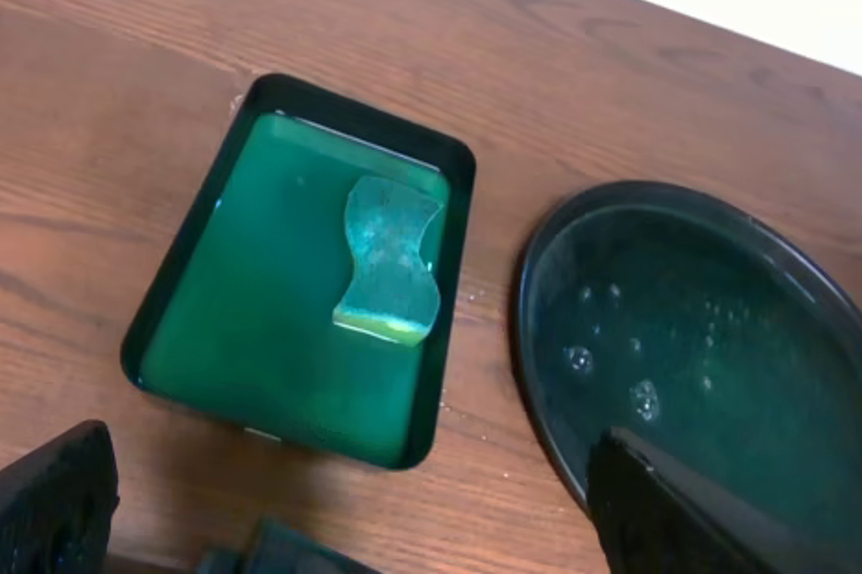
After a 50 centimeters push forward along its pointing axis, is the end effector still shy of the green rectangular tray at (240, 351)?
No.
Which way should the end effector shift to line up with the green sponge, left or right?
Right.
In which direction and by how much should the end effector translate sideways to align with the green rectangular tray?
Left 7.2 centimeters.
How far ahead of the fingertips is the green sponge, measured along the gripper's pointing direction?
26.7 centimeters.
